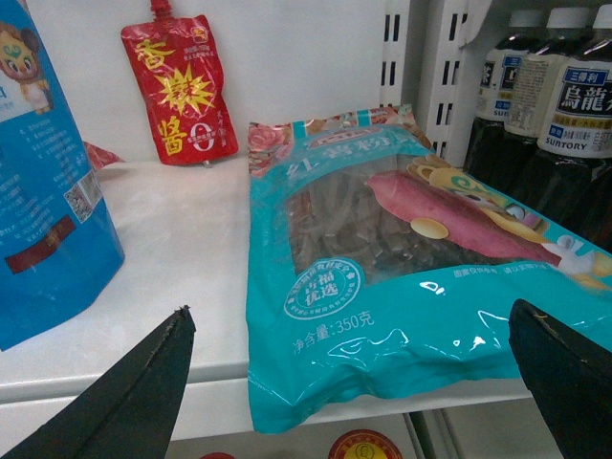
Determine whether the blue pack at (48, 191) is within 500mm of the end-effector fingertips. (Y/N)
Y

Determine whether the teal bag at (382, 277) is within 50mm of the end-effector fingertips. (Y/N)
N

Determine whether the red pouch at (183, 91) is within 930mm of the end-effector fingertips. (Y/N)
Y

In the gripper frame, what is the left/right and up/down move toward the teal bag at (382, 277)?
right: 25mm, then down: 43mm

